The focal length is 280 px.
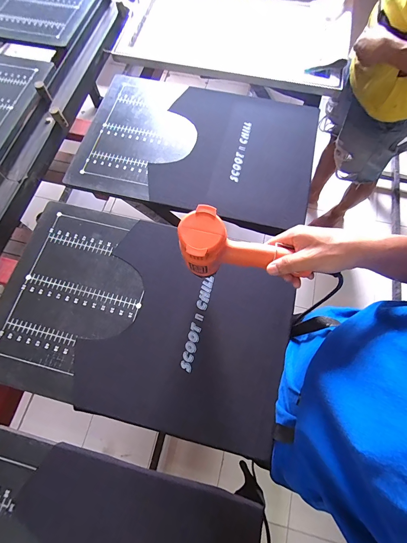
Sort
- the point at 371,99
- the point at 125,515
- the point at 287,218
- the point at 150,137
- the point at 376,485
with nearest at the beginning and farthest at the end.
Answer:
1. the point at 376,485
2. the point at 125,515
3. the point at 287,218
4. the point at 150,137
5. the point at 371,99

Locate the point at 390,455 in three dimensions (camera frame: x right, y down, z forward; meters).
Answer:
(0.157, 0.154, 0.233)

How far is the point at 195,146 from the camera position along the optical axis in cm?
73.9

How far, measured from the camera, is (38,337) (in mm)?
561

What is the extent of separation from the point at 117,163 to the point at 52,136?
18.8 centimetres

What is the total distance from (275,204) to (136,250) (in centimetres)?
35.5

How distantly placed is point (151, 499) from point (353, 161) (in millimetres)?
1269

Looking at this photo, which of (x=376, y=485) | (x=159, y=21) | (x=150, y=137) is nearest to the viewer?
(x=376, y=485)

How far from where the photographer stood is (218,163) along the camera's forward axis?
0.725 m

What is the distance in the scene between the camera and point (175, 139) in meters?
0.744

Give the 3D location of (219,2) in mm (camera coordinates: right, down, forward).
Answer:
(59, -1000, 1033)

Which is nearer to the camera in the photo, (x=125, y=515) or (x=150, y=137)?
(x=125, y=515)

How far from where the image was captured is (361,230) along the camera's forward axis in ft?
5.593

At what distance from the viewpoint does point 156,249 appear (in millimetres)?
621

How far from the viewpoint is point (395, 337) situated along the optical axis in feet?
1.025

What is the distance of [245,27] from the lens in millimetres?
1085

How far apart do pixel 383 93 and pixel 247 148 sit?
47.7 cm

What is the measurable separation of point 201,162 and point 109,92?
0.373m

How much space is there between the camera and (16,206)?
0.659 m

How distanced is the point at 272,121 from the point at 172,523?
89.5 cm

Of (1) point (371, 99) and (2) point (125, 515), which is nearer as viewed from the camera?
(2) point (125, 515)

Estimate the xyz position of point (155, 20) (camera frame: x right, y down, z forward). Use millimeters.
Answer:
(-191, -1001, 1109)

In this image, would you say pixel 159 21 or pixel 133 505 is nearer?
pixel 133 505
